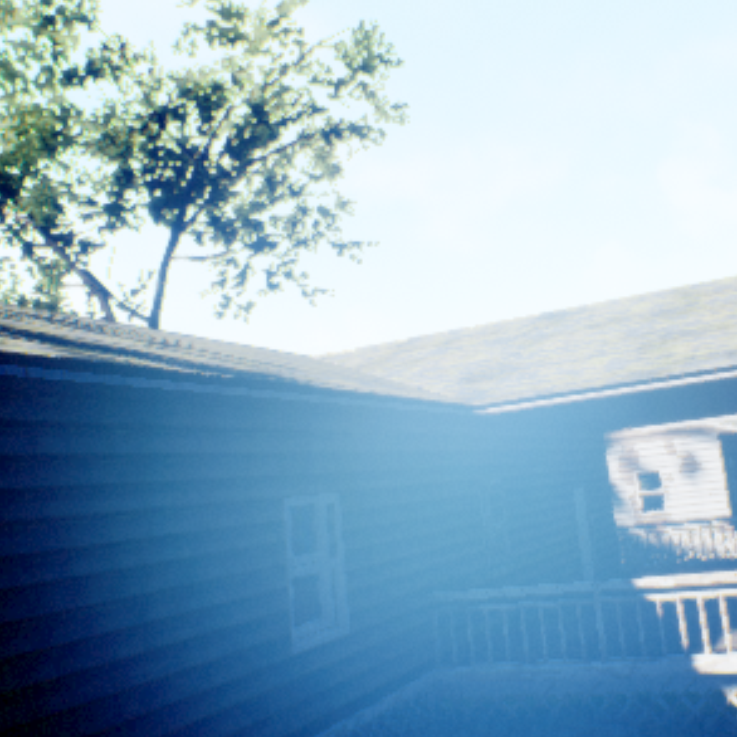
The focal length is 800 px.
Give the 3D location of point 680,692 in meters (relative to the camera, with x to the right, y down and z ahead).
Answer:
(3.81, 3.99, 9.35)

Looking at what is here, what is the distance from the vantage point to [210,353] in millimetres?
10068

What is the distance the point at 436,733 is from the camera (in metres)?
10.4

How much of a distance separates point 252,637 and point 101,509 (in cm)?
216

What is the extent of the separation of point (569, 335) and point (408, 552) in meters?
4.58

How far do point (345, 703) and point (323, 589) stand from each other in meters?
2.82

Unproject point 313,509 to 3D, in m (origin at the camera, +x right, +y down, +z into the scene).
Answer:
(-0.70, 2.09, 12.30)

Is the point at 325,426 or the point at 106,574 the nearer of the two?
the point at 106,574

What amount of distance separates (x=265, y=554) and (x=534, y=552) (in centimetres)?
760

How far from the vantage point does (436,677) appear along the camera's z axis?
10.9 metres

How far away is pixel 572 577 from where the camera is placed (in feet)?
53.7

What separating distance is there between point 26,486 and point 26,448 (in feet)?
0.91

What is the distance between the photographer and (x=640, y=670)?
943 centimetres

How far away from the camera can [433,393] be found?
37.2 ft

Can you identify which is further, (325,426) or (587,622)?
(587,622)

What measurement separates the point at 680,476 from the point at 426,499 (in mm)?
18186

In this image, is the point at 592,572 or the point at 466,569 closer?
the point at 466,569

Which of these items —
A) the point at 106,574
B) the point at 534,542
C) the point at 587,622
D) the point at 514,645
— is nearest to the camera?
the point at 106,574

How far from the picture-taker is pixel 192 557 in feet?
25.6

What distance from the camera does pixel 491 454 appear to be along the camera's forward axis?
13831 millimetres

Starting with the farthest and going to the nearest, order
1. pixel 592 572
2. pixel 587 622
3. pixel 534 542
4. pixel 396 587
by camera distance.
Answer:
pixel 592 572 → pixel 534 542 → pixel 587 622 → pixel 396 587

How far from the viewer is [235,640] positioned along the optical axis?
8.08 m

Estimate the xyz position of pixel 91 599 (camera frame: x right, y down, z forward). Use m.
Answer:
(-2.05, 1.80, 6.88)
